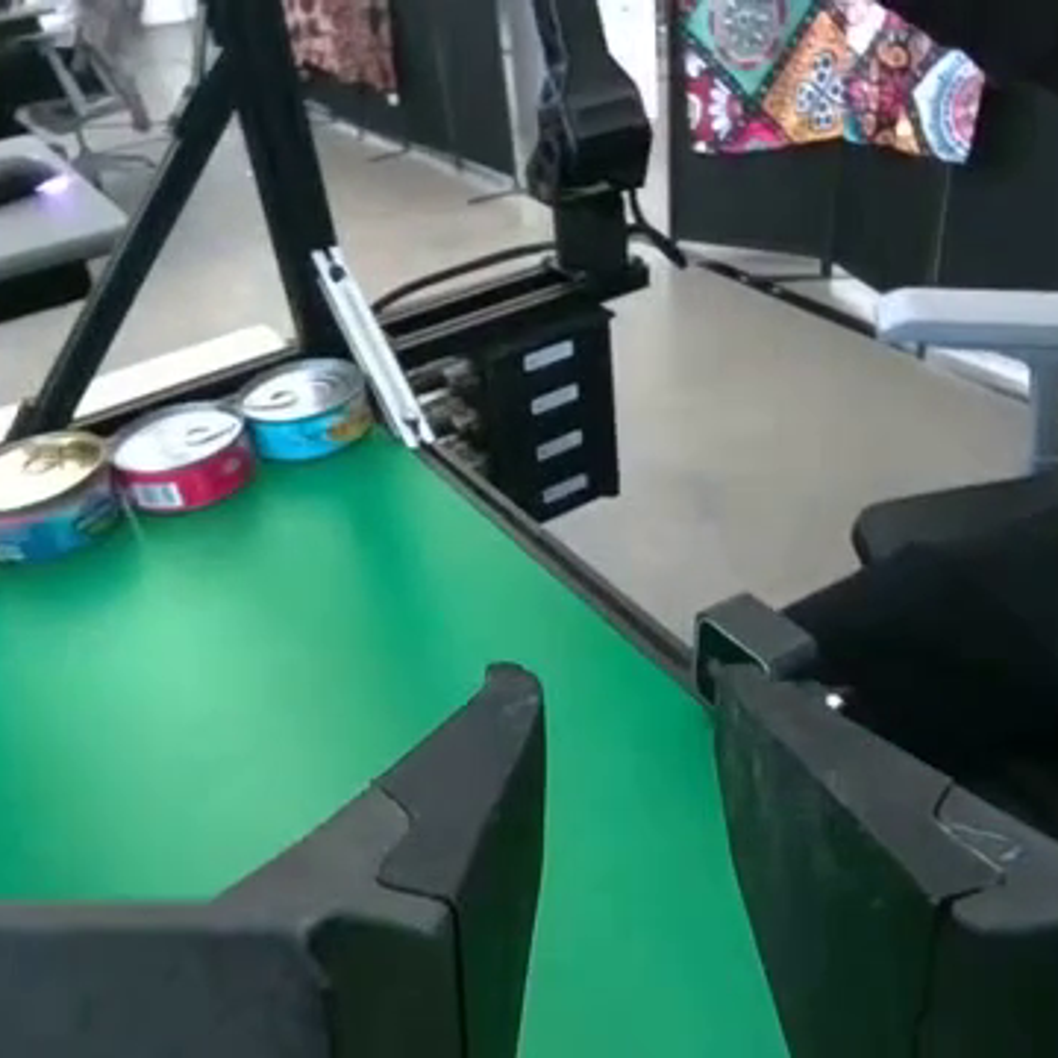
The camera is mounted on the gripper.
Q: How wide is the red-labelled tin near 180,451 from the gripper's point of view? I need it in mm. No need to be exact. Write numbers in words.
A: eighty millimetres
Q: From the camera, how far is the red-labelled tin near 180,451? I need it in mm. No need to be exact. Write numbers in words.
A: five hundred eighty-six millimetres
